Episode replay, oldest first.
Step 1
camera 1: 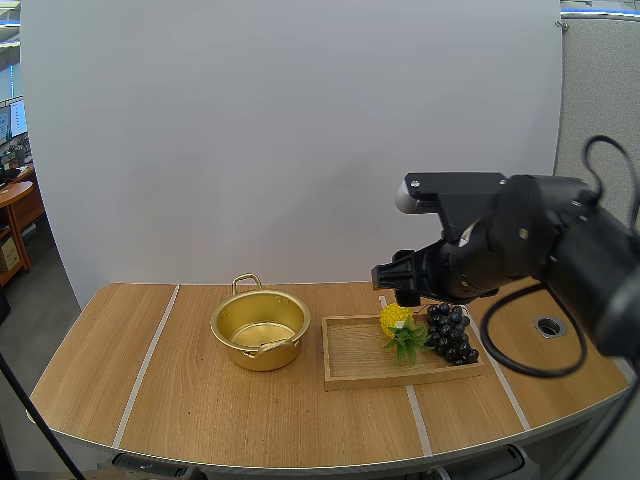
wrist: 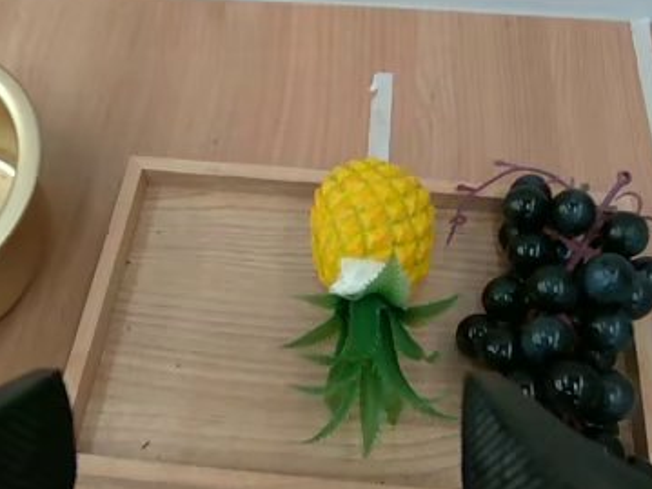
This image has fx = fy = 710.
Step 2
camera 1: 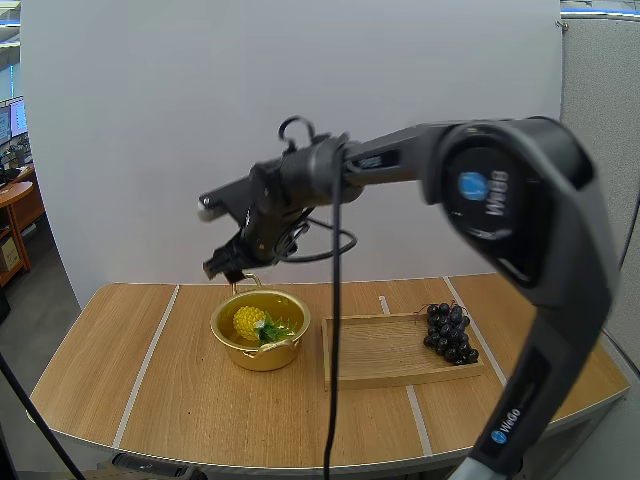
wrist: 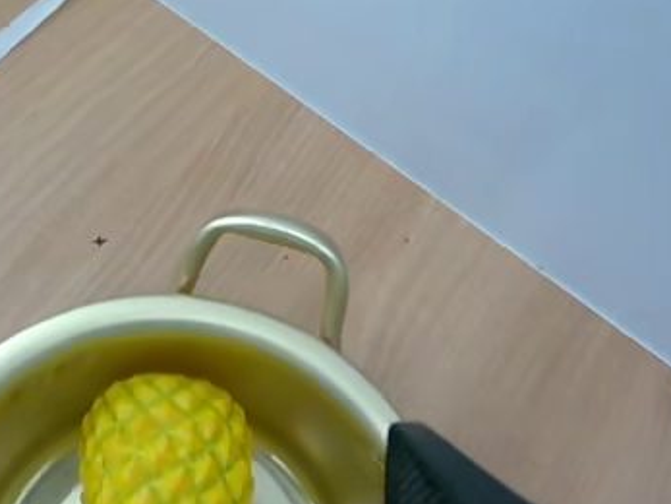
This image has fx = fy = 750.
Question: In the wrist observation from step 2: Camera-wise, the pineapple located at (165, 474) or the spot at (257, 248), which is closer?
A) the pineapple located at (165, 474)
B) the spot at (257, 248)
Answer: A) the pineapple located at (165, 474)

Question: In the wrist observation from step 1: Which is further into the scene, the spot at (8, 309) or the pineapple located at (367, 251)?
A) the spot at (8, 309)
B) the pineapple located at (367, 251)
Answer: A) the spot at (8, 309)

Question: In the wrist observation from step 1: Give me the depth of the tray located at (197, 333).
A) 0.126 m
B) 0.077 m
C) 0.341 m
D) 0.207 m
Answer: C) 0.341 m

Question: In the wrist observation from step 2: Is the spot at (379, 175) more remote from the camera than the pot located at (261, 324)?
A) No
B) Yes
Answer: B) Yes

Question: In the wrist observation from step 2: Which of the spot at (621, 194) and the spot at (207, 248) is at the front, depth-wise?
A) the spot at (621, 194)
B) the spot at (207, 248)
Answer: B) the spot at (207, 248)

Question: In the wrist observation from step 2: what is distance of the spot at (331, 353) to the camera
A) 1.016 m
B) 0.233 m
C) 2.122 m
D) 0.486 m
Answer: B) 0.233 m

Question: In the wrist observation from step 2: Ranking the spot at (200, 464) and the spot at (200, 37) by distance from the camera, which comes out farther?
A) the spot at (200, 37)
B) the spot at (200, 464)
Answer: A) the spot at (200, 37)

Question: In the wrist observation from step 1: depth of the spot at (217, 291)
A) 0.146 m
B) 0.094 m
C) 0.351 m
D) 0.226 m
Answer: C) 0.351 m

